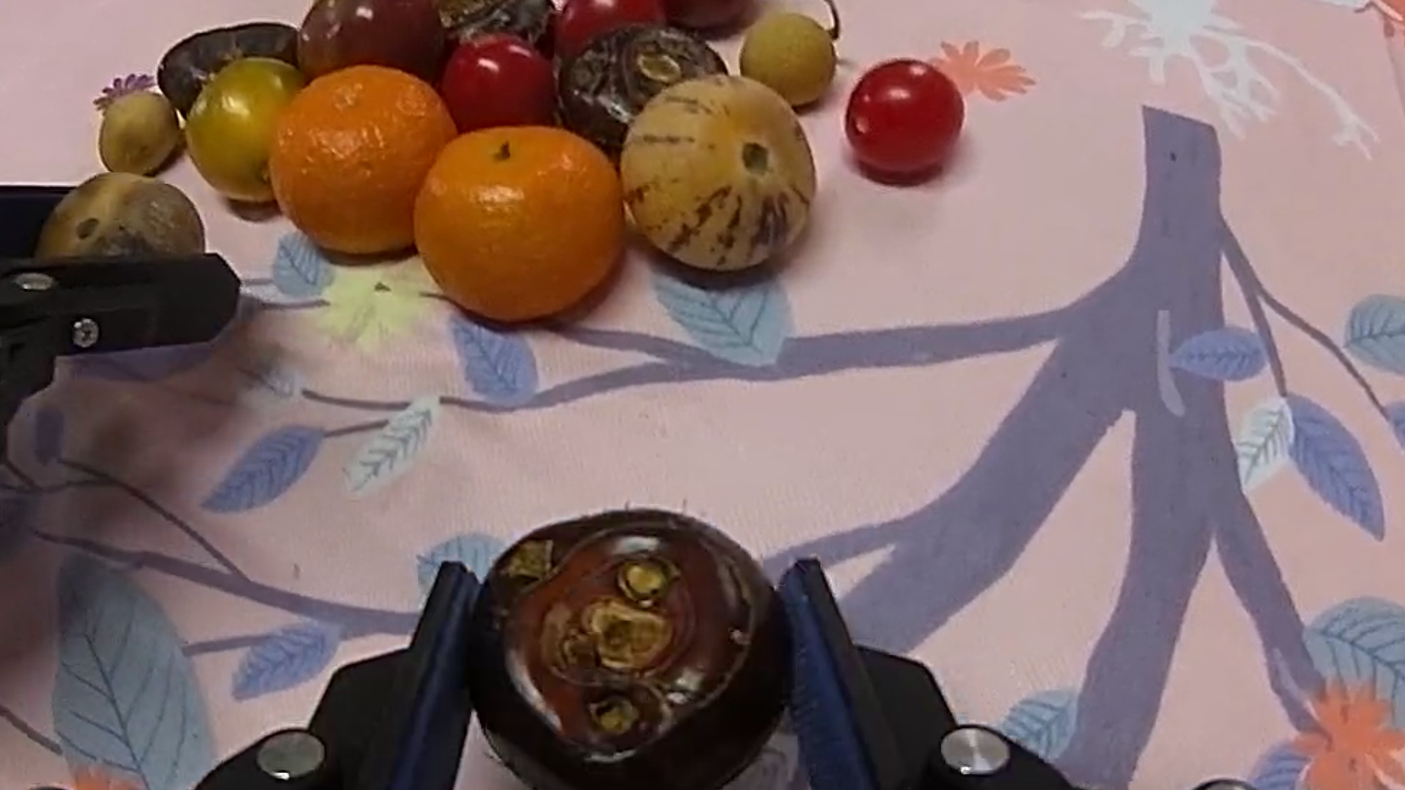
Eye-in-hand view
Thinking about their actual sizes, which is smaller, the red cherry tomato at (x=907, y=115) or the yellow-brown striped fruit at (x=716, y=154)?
The red cherry tomato.
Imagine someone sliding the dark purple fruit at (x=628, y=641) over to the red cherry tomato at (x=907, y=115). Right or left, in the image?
Right.
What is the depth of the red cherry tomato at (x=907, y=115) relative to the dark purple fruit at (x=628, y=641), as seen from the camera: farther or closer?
Farther.
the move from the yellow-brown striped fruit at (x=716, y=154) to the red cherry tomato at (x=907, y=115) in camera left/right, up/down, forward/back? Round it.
Right by 5 centimeters, up by 2 centimeters, forward by 2 centimeters.
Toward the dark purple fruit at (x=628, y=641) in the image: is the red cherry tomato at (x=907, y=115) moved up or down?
Down.
